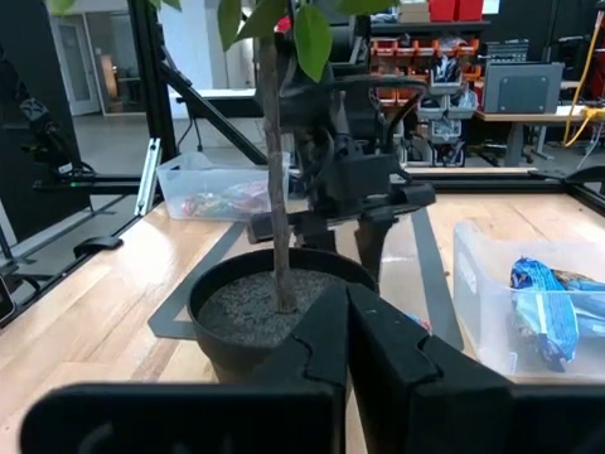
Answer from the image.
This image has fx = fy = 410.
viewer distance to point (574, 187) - 68.4 cm
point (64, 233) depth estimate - 264.3 cm
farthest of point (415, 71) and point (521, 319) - Point (415, 71)
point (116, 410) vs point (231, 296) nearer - Point (116, 410)
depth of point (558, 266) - 46.7 cm
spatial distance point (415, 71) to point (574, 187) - 165.5 cm
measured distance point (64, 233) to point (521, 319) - 289.7 cm
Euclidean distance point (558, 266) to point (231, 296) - 39.4 cm
